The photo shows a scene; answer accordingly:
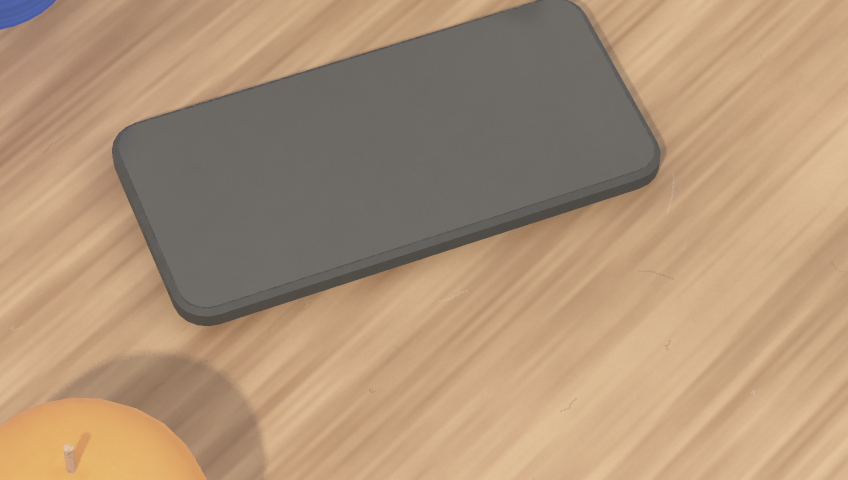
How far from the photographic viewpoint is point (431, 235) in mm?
848

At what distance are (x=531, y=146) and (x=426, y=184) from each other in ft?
0.112

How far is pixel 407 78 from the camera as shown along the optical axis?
2.889 feet

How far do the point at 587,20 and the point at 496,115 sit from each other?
0.154 feet

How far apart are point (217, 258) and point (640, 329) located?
12.3 cm

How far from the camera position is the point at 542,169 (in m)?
0.862

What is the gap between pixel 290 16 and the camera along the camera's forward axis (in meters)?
0.904

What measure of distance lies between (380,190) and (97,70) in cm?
10.0

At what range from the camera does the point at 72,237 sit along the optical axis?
0.855 m

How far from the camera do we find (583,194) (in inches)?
33.80

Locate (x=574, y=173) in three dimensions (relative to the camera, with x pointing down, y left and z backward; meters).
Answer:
(-0.019, -0.044, -0.861)

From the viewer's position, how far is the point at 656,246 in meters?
0.857

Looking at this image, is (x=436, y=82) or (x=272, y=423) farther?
(x=436, y=82)

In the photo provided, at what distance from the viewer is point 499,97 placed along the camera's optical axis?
0.877 m

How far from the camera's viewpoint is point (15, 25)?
0.900 m

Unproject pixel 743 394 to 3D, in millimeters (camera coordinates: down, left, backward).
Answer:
(43, -90, -828)

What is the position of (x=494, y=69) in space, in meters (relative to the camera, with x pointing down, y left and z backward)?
(-0.051, -0.021, -0.883)

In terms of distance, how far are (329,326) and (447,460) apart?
55 millimetres

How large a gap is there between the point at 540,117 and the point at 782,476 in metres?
0.134
